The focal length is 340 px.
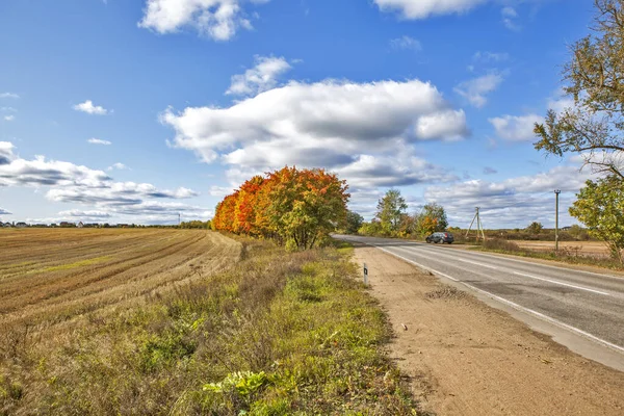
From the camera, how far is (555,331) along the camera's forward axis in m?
7.14

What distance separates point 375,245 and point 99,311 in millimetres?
30604

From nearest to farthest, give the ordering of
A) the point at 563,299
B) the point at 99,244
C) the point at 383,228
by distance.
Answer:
the point at 563,299
the point at 99,244
the point at 383,228

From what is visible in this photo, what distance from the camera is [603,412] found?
4090 mm

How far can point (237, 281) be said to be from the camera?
48.0 ft

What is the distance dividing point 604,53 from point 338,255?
18.1 m

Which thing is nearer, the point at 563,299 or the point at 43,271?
the point at 563,299

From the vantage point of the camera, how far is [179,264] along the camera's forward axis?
1032 inches

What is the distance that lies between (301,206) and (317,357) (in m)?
21.9

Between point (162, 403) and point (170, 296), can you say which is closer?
point (162, 403)

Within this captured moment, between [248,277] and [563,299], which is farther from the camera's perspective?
[248,277]

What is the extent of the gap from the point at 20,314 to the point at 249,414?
12160mm

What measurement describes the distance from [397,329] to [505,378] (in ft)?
9.04

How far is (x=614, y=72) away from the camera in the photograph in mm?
15805

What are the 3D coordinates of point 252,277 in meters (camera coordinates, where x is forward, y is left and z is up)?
(14.55, 2.53, -2.93)

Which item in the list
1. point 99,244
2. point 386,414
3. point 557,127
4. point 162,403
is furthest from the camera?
point 99,244

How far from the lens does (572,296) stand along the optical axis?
33.8ft

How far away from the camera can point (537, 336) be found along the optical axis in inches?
269

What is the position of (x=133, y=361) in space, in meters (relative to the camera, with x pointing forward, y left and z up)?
(7.03, 3.65, -3.14)

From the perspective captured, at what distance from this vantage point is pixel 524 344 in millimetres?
6355

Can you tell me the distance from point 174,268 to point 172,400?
2045 centimetres

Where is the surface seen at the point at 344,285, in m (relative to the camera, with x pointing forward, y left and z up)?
(12.29, -1.17, -2.77)

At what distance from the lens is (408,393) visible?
4.66 meters
